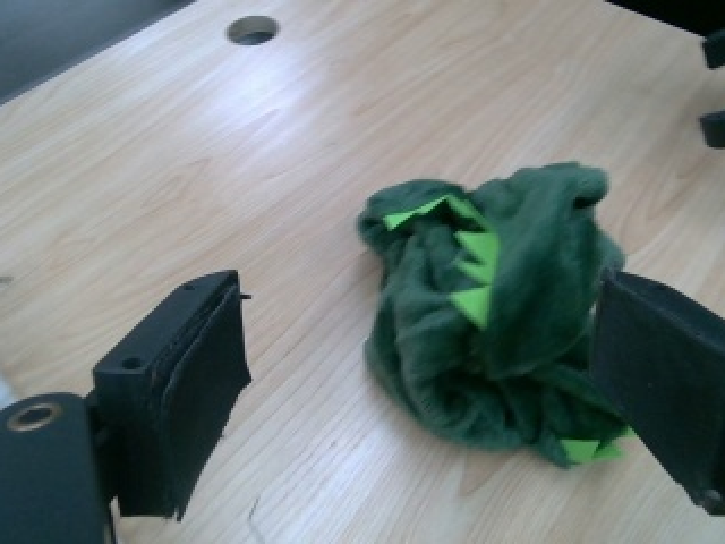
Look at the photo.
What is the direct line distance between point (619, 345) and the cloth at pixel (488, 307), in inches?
4.4 inches
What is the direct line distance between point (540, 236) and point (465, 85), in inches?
10.2 inches
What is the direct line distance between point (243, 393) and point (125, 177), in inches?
7.8 inches
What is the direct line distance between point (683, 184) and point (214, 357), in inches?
14.4 inches
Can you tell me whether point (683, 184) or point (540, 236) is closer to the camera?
point (540, 236)
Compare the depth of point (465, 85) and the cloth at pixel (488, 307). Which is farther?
point (465, 85)
